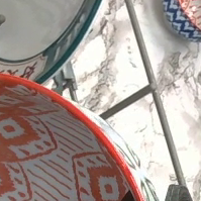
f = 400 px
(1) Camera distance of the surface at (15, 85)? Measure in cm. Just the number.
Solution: 13.4
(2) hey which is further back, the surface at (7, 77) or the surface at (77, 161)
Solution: surface at (77, 161)
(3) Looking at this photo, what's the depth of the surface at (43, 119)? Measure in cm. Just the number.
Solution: 16.0
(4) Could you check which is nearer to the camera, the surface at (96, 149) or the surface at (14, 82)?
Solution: surface at (14, 82)
